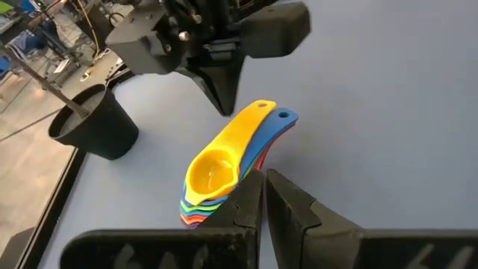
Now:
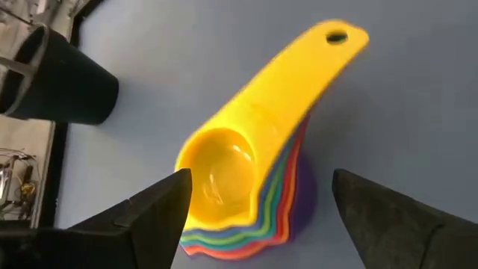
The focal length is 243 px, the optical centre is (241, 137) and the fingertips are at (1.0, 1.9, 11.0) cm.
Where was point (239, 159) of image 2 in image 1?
[223, 167]
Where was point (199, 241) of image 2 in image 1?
[198, 210]
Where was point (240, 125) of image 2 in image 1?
[223, 145]
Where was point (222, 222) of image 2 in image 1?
[218, 189]
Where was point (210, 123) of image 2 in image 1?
[206, 148]
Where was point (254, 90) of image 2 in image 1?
[229, 127]
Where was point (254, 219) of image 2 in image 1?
[236, 182]
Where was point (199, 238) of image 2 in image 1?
[198, 208]
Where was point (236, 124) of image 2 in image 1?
[221, 145]
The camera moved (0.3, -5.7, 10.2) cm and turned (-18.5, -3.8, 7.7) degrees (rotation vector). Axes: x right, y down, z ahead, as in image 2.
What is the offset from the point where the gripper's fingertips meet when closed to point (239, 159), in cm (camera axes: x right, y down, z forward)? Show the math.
Match in image 1: (223, 167)
Lens distortion: small
Corrected for the turn = (223, 167) rotated by (18.5, 3.8, -7.7) degrees = (238, 89)
Disparity in y = 89 - 159 = -70 px
Pixels from centre = 89 - 137 = -48 px
Depth = (focal length · move down - pixels from centre · move ahead) / disparity = (243 · (-5.7) - (-48) · 10.2) / (-70) = (-1385.1 - (-489.6)) / (-70) = -895.5 / (-70) = 12.8 cm
Right of the camera = (x - centre x) · depth / focal length = (239 - 241) · 12.8 / 243 = -0.1 cm
Down from the camera = (y - centre y) · depth / focal length = (159 - 137) · 12.8 / 243 = 1.2 cm
Offset = (right, down, depth) - fingertips = (-0.1, 1.2, 12.8) - (1.0, 1.9, 11.0) = (-1.1, -0.7, 1.8) cm
Between the fingers? no
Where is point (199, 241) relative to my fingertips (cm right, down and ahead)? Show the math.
Match in image 1: (198, 210)
Lens distortion: small
Corrected for the turn = (198, 210) rotated by (18.5, 3.8, -7.7) degrees = (221, 133)
Disparity in y = 133 - 241 = -108 px
Pixels from centre = 133 - 137 = -4 px
Depth = (focal length · move down - pixels from centre · move ahead) / disparity = (243 · (-5.7) - (-4) · 10.2) / (-108) = (-1385.1 - (-40.8)) / (-108) = -1344.3 / (-108) = 12.4 cm
Right of the camera = (x - centre x) · depth / focal length = (199 - 241) · 12.4 / 243 = -2.1 cm
Down from the camera = (y - centre y) · depth / focal length = (241 - 137) · 12.4 / 243 = 5.3 cm
Offset = (right, down, depth) - fingertips = (-2.1, 5.3, 12.4) - (1.0, 1.9, 11.0) = (-3.1, 3.4, 1.4) cm
Between the fingers? no
